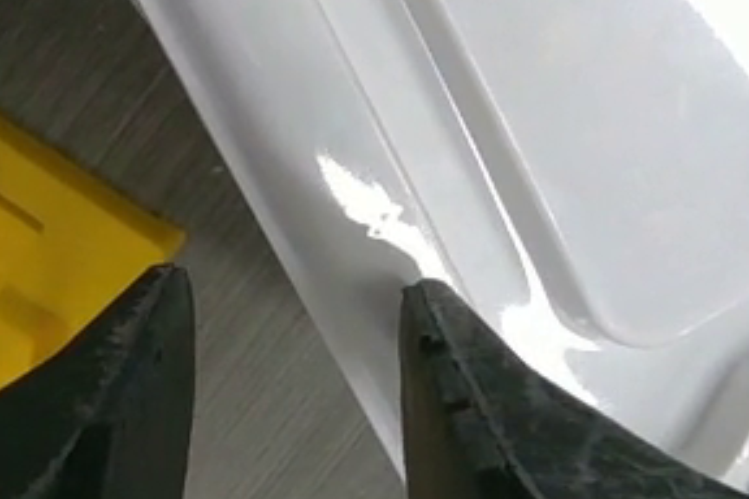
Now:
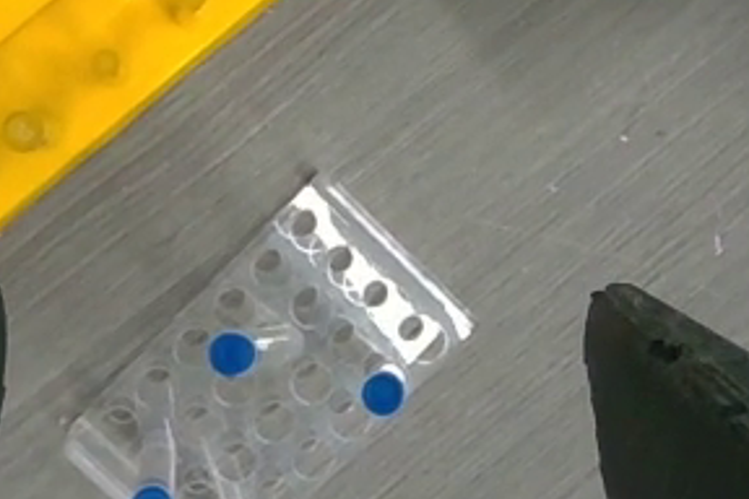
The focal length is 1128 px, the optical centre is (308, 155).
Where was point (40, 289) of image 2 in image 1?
out of view
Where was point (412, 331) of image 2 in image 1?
out of view
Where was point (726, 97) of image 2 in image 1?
hidden
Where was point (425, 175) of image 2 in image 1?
out of view
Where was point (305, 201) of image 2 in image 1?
out of view
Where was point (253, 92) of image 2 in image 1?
out of view
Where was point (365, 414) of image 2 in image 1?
out of view
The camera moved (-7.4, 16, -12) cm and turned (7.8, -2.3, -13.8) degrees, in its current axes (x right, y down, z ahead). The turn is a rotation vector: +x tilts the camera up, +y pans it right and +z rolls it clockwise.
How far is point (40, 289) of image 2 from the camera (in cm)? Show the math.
Same point in image 1: out of view, so can't triangulate
Estimated depth ~ 41.1 cm
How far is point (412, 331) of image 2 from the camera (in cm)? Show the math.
Same point in image 1: out of view, so can't triangulate
Estimated depth ~ 40.3 cm
